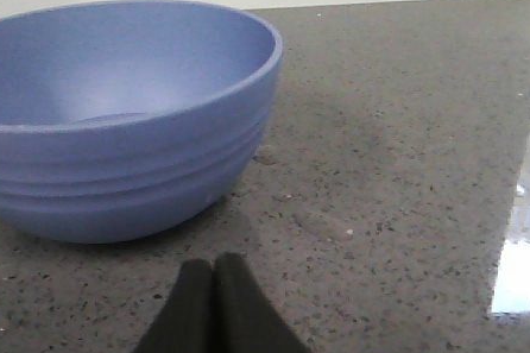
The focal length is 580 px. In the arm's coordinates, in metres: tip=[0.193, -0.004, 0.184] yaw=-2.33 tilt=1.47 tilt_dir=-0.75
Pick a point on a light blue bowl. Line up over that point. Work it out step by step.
Light blue bowl: at (94, 112)
Spot straight below the gripper: below the image
Offset right in the image ≈ -0.066 m
Offset up in the image ≈ 0.196 m
Image right, in the arm's axes = (cos(yaw), sin(yaw)) = (cos(-2.33), sin(-2.33)) = (-0.688, -0.725)
Image up, in the arm's axes = (-sin(yaw), cos(yaw)) = (0.725, -0.688)
Move = offset right × image right + offset up × image up = -0.066 × (-0.688, -0.725) + 0.196 × (0.725, -0.688) = (0.188, -0.087) m
Target = tip + move = (0.193, -0.004) + (0.188, -0.087) = (0.381, -0.091) m
Distance to move = √(0.188² + (-0.087)²) = 0.207 m
Lined up already (within 0.02 m)? 0.207 ≥ 0.02, so no
